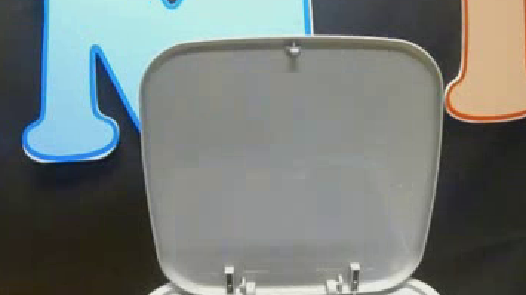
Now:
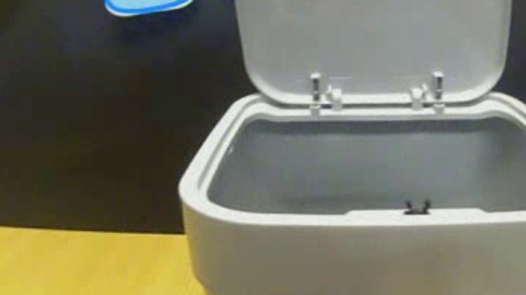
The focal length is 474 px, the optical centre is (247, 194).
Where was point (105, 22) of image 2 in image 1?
[24, 163]
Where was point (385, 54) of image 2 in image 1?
[300, 244]
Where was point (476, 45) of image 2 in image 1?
[394, 232]
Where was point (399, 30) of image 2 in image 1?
[315, 221]
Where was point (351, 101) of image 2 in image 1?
[265, 294]
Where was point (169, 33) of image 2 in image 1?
[86, 183]
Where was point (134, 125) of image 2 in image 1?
[50, 264]
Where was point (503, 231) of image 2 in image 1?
out of view
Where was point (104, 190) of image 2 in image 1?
out of view
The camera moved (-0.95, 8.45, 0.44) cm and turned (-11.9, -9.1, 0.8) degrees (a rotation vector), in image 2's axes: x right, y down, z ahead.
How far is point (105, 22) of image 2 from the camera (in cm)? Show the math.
In image 1: (24, 163)
Lens distortion: too large to triangulate
Depth ≈ 53.0 cm
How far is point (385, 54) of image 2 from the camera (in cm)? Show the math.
In image 1: (300, 244)
Lens distortion: too large to triangulate
Depth ≈ 31.4 cm
